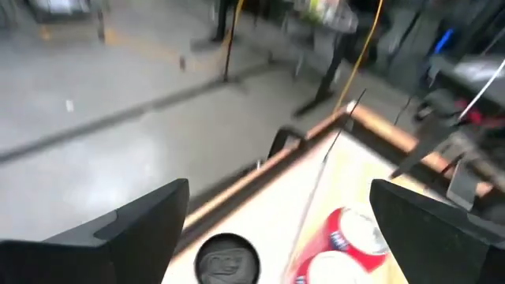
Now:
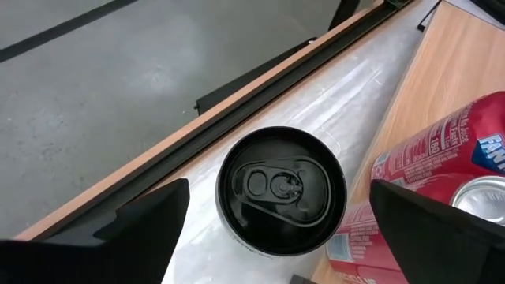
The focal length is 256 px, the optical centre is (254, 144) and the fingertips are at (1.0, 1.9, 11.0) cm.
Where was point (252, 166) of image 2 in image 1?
[213, 255]
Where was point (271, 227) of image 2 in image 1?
out of view
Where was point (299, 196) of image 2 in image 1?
[237, 270]
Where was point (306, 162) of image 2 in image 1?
[241, 251]
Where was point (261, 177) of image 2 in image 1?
[217, 260]
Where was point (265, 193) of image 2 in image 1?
[219, 268]
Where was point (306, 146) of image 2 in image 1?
[242, 242]
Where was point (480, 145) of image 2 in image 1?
[332, 236]
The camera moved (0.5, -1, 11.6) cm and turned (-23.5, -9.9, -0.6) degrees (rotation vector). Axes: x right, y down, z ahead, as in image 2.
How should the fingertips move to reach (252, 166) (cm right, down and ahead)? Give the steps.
Match in image 1: (213, 255)
Lens distortion: small
Without the rotation = (213, 255) rotated by (23.5, 9.9, 0.6) degrees = (259, 143)
Disparity in y = 143 - 166 = -23 px
Pixels from centre = 143 - 144 = -1 px
Depth = (focal length * move down - pixels from centre * move ahead) / disparity = (256 * (-1) - (-1) * 11.6) / (-23) = (-256 - (-11.6)) / (-23) = -244.4 / (-23) = 10.6 cm
Right of the camera = (x - centre x) * depth / focal length = (252 - 254) * 10.6 / 256 = -0.1 cm
Down from the camera = (y - centre y) * depth / focal length = (166 - 144) * 10.6 / 256 = 0.9 cm
From the fingertips = (right, down, depth) - fingertips = (-0.1, 0.9, 10.6) - (1.0, 1.9, 11.0) = (-1.1, -1.0, -0.4) cm
Between the fingers? maybe
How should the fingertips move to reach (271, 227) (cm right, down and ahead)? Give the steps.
Match in image 1: out of view, so can't triangulate
Depth by eye ≈ 10.0 cm
Right of the camera = (x - centre x) * depth / focal length = (271 - 254) * 10.0 / 256 = 0.7 cm
Down from the camera = (y - centre y) * depth / focal length = (227 - 144) * 10.0 / 256 = 3.2 cm
From the fingertips = (right, down, depth) - fingertips = (0.7, 3.2, 10.0) - (1.0, 1.9, 11.0) = (-0.3, 1.3, -1.0) cm
Between the fingers? yes
